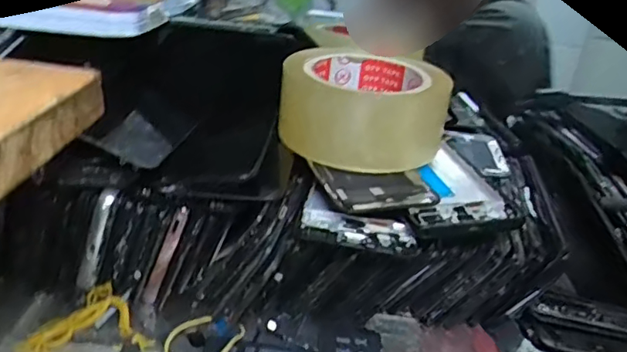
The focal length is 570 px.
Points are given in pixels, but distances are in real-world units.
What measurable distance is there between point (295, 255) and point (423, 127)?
0.120m

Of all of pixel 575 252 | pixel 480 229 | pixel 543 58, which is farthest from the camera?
pixel 543 58

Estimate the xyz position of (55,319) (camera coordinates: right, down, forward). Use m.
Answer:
(-0.153, 0.085, 0.339)

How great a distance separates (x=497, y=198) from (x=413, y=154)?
6.0 cm

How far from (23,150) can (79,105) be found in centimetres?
3.8

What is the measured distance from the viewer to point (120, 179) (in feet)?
1.097

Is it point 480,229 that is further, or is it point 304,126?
point 304,126

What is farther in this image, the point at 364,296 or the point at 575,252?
the point at 575,252

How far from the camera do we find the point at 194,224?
1.113ft

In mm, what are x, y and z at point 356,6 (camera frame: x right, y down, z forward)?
(76, -301, 1016)

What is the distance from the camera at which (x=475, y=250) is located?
35.7 centimetres

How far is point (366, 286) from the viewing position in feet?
1.153

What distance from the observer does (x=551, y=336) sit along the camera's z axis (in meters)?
0.346

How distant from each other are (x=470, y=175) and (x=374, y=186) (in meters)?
0.073

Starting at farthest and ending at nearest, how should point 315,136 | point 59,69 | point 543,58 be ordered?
point 543,58 > point 315,136 > point 59,69

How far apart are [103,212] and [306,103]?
139mm

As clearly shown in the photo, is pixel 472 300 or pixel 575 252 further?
pixel 575 252

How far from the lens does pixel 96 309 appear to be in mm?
345

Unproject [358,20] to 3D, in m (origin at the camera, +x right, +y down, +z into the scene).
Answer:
(0.080, -0.276, 1.015)

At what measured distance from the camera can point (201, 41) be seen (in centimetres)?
50.0

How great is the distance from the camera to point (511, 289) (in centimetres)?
35.5

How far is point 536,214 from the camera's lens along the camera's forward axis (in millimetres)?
380

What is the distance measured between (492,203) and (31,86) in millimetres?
259
